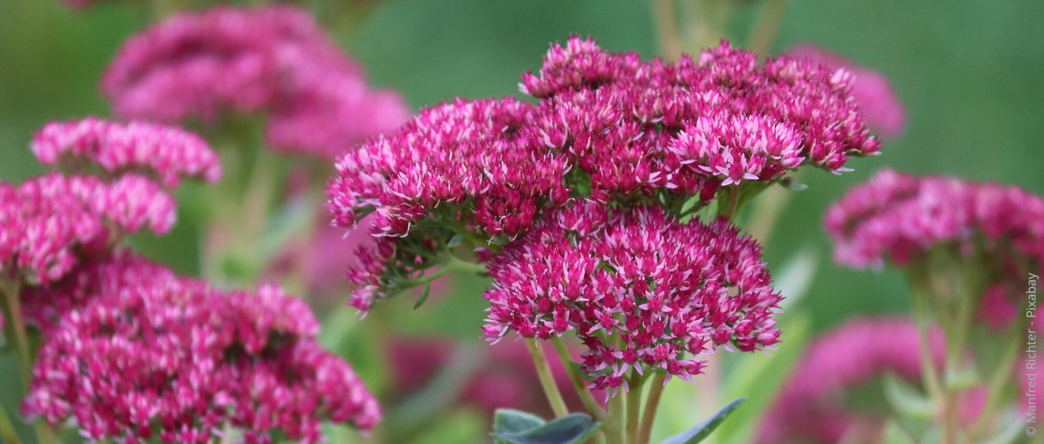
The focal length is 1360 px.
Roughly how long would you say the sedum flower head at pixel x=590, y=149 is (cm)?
Roughly 11.3cm at its longest.
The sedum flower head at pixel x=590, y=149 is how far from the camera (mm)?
Roughly 288mm from the viewpoint.
